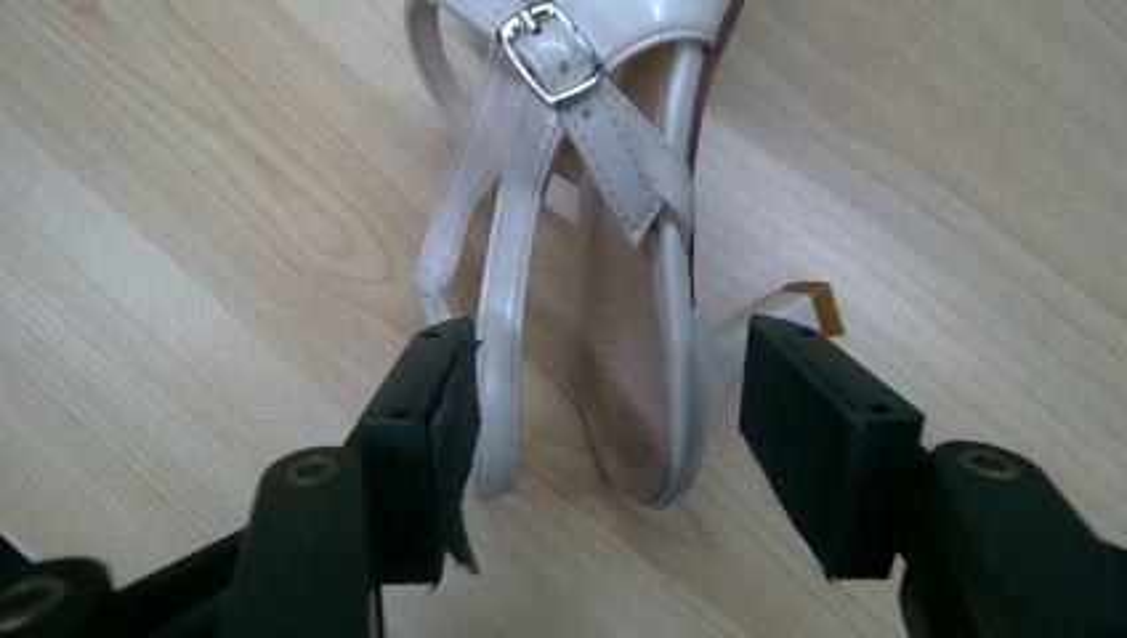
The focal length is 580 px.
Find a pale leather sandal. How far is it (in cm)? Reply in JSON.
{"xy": [599, 65], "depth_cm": 9.5}
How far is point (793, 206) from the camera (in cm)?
17.3
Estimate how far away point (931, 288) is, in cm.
17.2
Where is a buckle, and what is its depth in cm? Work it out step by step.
Pixel: (556, 97)
Endpoints: (521, 75), (579, 32)
Apparent size = sqrt((579 - 521)^2 + (75 - 32)^2) = 72 px
Real size ≈ 1.2 cm
Distance = focal length * real size / apparent size = 580 * 1.2 / 72 = 9.7 cm
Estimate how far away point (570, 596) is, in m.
0.158
